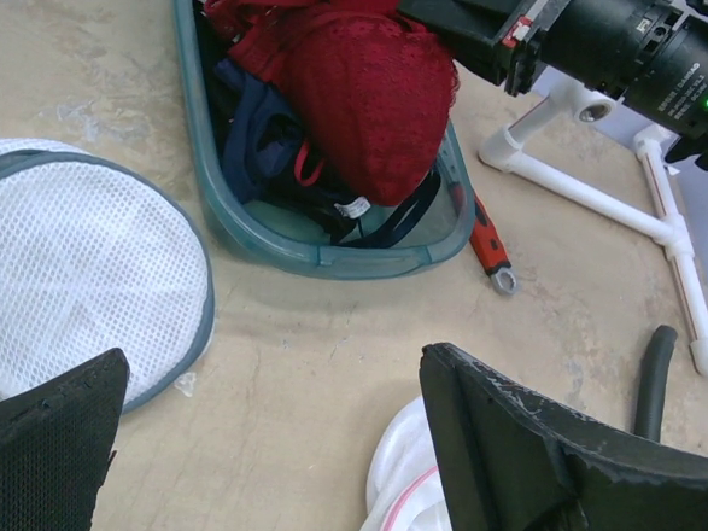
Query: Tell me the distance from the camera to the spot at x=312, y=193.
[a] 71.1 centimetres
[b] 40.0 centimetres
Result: b
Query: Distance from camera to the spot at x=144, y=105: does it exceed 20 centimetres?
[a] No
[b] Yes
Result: b
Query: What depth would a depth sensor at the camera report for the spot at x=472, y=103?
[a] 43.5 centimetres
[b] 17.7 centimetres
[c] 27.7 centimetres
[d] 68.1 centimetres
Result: d
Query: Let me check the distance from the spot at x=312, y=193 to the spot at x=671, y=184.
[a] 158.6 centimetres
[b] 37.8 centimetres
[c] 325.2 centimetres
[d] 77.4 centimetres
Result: d
